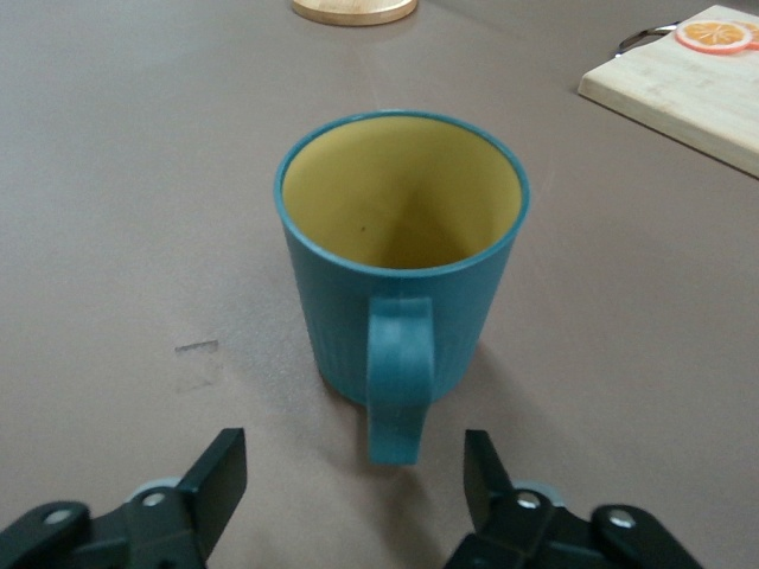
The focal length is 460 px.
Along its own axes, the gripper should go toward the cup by 1.6 cm right and 6.0 cm up.
